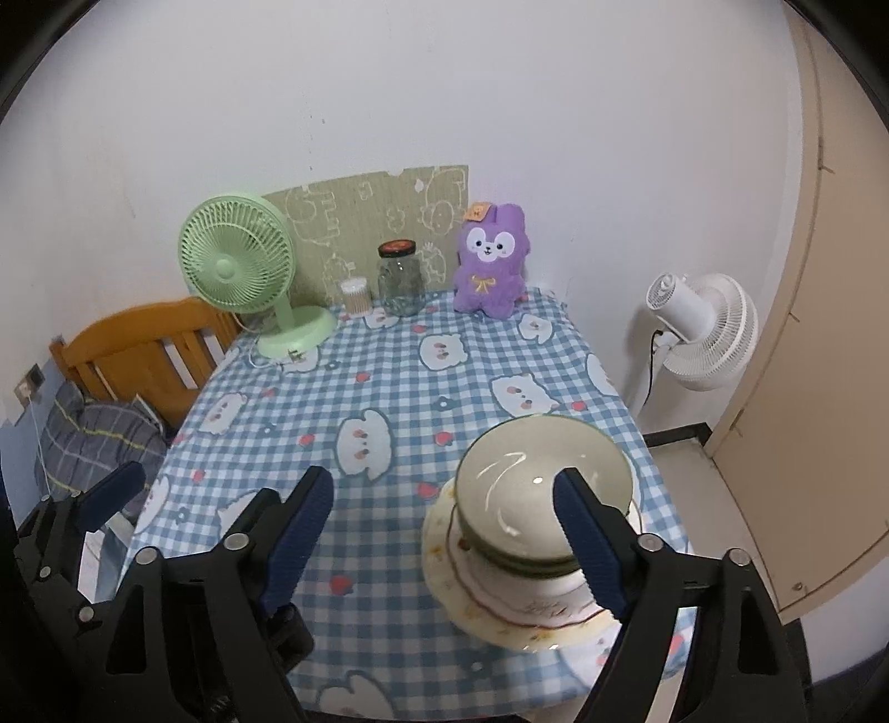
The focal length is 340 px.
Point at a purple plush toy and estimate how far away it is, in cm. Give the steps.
Location: (492, 247)
Opposite edges: (458, 256), (523, 263)
Size in the image = √((523 − 458)² + (263 − 256)²) = 65 px
True size ≈ 12.3 cm
Depth = focal length × true size / size in the image = 340 × 12.3 / 65 = 64.3 cm
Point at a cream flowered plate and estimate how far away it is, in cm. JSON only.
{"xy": [510, 611], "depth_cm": 22.1}
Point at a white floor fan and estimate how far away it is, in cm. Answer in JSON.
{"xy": [711, 335], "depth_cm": 57.0}
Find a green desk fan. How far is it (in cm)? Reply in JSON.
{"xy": [236, 244], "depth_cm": 40.6}
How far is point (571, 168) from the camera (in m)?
0.566
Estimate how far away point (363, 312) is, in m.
0.684
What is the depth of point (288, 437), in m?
0.443
